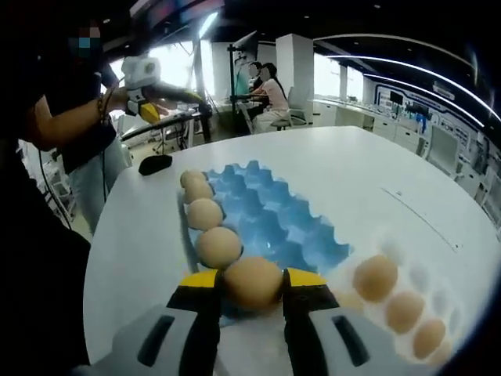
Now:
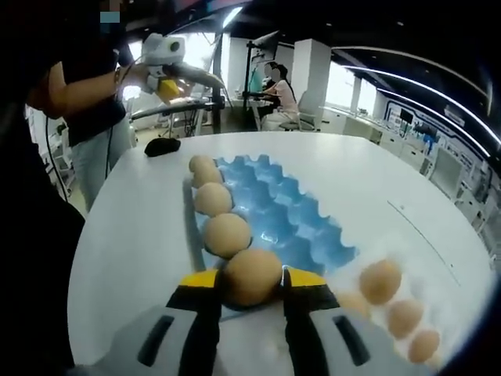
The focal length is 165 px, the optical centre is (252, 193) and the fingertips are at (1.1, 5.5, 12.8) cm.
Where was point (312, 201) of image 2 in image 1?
[303, 203]
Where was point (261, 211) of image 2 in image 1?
[251, 219]
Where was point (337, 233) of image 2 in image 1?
[330, 231]
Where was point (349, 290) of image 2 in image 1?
[343, 289]
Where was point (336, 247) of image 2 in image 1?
[330, 245]
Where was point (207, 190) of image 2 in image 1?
[197, 206]
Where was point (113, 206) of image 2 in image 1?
[114, 229]
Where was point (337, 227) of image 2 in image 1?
[329, 226]
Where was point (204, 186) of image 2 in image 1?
[194, 201]
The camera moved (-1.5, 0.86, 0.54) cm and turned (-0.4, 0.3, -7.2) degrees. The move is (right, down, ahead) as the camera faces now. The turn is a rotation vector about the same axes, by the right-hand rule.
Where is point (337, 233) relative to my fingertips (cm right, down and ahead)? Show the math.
In image 1: (330, 231)
Lens distortion: too large to triangulate
Estimated depth ≈ 16.2 cm
Right of the camera ≈ 9.4 cm
Down from the camera ≈ 4.4 cm
From the fingertips = (right, down, depth) - fingertips = (9.4, 4.4, 16.2) - (1.1, 5.5, 12.8) = (8.3, -1.1, 3.4) cm
If I closed now, would that point be between the fingertips? no
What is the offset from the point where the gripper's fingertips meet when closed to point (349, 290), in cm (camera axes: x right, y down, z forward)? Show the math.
In image 1: (343, 289)
Lens distortion: too large to triangulate
Estimated depth ≈ 10.2 cm
Right of the camera ≈ 8.0 cm
Down from the camera ≈ 8.1 cm
From the fingertips = (right, down, depth) - fingertips = (8.0, 8.1, 10.2) - (1.1, 5.5, 12.8) = (6.9, 2.6, -2.6) cm
If I closed now, would that point be between the fingertips? no
